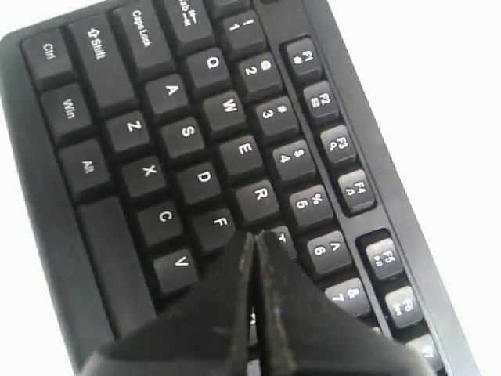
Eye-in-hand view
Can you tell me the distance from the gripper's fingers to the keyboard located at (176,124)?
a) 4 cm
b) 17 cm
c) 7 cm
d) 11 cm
c
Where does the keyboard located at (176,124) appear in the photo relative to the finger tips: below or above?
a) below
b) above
b
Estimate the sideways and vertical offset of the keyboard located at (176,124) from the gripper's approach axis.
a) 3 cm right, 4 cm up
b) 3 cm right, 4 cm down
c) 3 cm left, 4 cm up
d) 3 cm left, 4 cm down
c
